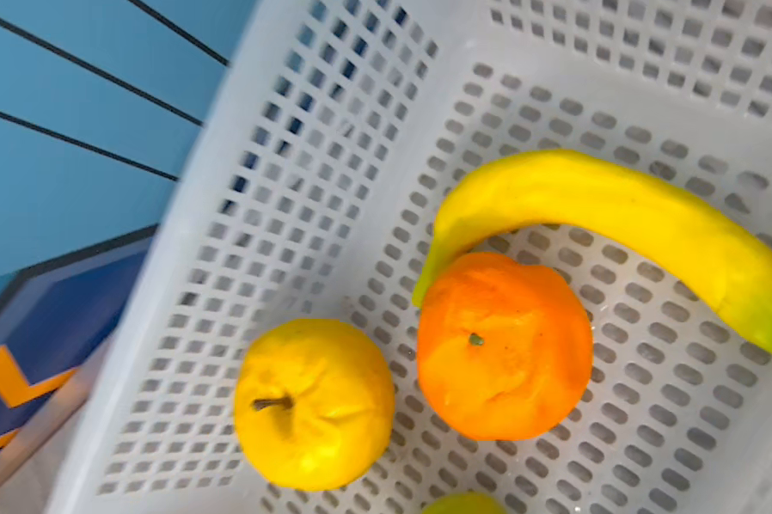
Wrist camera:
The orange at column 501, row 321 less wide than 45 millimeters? nope
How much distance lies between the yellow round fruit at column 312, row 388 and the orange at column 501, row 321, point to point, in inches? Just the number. 3.2
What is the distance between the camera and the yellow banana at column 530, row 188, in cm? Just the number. 24.0
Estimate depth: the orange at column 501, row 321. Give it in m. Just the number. 0.223
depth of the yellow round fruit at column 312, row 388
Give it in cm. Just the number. 24.5
